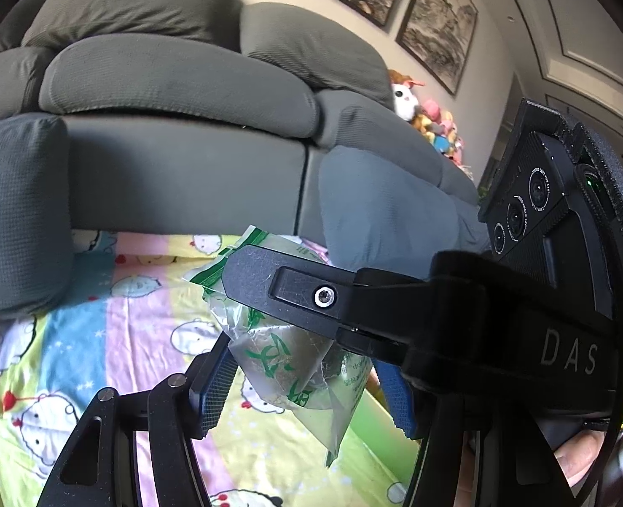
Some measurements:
Between the point at (349, 161) and the point at (271, 397), the object deeper in the scene is the point at (349, 161).
Of the point at (280, 206) and the cartoon-print sheet located at (99, 345), nearest the camera position is the cartoon-print sheet located at (99, 345).
Between the point at (165, 351) and the point at (382, 185), the one closer to the camera is the point at (165, 351).
The distance separating the point at (280, 206) and the cartoon-print sheet located at (99, 345) is roughly 54.8 centimeters.
